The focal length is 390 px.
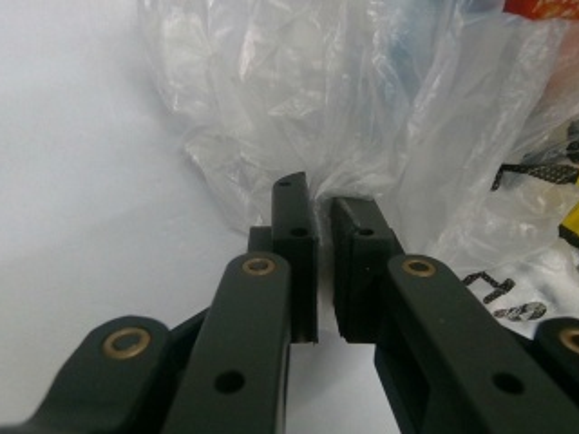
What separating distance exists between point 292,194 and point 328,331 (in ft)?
0.144

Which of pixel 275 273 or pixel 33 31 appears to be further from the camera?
pixel 33 31

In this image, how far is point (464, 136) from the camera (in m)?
0.106

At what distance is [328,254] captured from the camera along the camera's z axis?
3.84 inches

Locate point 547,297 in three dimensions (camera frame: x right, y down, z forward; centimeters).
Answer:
(8.4, 2.6, 12.7)

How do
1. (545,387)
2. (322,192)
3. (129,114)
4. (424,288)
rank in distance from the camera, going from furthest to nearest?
(129,114)
(322,192)
(424,288)
(545,387)

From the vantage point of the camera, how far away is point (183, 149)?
11.9cm

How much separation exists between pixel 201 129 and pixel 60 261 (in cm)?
5.3

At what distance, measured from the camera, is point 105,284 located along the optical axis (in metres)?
0.107

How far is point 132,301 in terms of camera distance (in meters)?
0.106

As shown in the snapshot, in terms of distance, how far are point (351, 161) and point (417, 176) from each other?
0.061 ft

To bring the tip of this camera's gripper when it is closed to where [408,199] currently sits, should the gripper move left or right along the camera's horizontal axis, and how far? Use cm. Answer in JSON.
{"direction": "right", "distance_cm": 2.3}

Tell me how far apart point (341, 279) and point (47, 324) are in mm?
75

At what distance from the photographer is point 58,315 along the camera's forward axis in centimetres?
10.1

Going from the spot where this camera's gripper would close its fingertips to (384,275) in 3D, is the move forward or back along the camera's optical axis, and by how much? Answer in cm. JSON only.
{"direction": "back", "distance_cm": 3.7}

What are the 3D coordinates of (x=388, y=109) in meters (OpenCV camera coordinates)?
(0.027, -0.029, 0.106)

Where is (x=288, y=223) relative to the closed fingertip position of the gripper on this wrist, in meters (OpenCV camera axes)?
(-0.010, -0.006, -0.028)

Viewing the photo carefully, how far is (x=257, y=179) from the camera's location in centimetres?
11.2

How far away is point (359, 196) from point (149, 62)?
8.1 centimetres

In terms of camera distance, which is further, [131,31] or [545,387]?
[131,31]

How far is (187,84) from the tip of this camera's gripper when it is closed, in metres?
0.062

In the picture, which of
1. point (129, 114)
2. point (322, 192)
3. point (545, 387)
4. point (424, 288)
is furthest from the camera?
point (129, 114)

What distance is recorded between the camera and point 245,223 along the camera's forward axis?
11.0 centimetres

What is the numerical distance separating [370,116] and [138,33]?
0.293 feet

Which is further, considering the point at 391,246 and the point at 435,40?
the point at 435,40

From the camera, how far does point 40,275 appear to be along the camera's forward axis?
10.3cm

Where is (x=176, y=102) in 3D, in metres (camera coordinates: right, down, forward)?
(-0.034, -0.034, 0.117)
